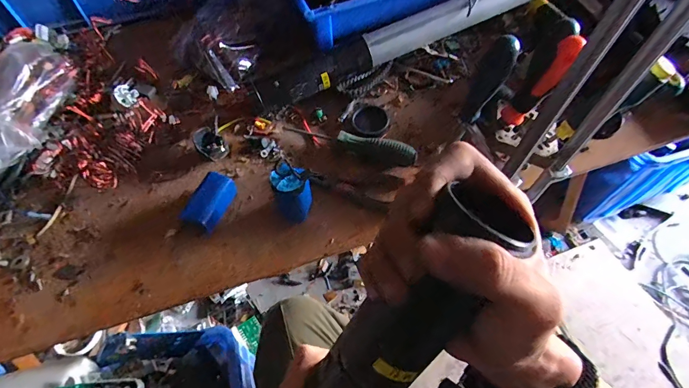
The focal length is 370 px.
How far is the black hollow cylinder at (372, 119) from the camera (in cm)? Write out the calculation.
Edges: (350, 121), (389, 121)
Real size ≈ 5.7 cm
Size in pixels = 389 − 350 = 39 px
Depth = focal length × real size ÷ size in pixels = 370 × 5.7 ÷ 39 = 54.1 cm
